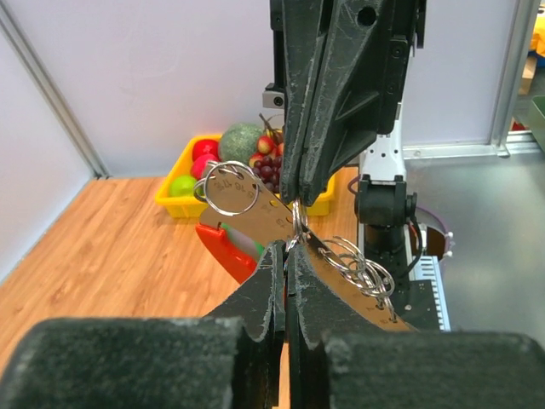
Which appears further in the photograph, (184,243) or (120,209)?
(120,209)

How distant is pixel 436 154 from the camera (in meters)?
0.798

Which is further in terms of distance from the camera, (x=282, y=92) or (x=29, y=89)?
(x=29, y=89)

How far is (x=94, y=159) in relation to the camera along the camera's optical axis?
1031 millimetres

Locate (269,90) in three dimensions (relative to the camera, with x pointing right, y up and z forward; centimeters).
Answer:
(-0.2, 6.7, 21.8)

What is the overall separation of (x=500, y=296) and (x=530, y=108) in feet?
1.593

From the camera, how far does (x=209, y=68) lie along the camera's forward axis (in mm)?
820

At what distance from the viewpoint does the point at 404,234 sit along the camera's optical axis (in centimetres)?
63.7

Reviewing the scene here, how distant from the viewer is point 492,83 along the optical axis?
2.337 feet

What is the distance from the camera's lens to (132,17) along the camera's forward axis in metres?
0.775

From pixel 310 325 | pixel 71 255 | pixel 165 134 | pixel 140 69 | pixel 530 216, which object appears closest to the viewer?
pixel 310 325

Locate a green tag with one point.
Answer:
[259, 249]

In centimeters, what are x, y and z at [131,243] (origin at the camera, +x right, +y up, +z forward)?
(-29.3, -8.1, 77.8)

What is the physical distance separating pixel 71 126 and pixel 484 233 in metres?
0.978

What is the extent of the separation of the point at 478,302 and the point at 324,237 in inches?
10.62

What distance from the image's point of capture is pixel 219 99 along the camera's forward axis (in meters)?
0.864

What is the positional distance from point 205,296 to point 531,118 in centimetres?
77.0

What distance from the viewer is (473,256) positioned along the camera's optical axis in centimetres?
58.2
